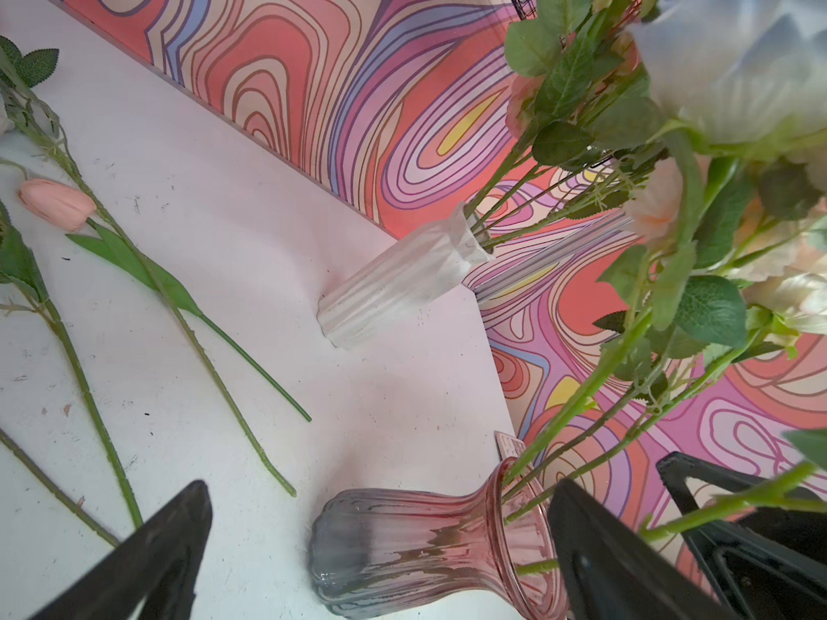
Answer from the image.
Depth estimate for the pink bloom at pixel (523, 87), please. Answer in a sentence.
The pink bloom at pixel (523, 87) sits 0.313 metres from the camera.

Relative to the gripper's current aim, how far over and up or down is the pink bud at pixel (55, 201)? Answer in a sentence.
The planar move that aligns the end effector with the pink bud at pixel (55, 201) is 0.261 metres to the left and 0.032 metres up.

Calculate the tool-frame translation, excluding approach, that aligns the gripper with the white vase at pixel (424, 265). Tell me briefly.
Shift 0.053 metres to the right and 0.049 metres down.

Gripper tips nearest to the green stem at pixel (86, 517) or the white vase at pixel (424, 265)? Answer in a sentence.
Of the two candidates, the green stem at pixel (86, 517) and the white vase at pixel (424, 265), the one nearest the TCP is the green stem.

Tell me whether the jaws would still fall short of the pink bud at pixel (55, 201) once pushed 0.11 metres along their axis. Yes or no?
yes

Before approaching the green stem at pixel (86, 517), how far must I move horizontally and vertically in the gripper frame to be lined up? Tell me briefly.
You'd move 0.202 metres to the left and 0.143 metres down.

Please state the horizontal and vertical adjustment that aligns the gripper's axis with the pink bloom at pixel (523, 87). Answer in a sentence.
It's 0.134 metres to the right and 0.112 metres up in the gripper's frame.

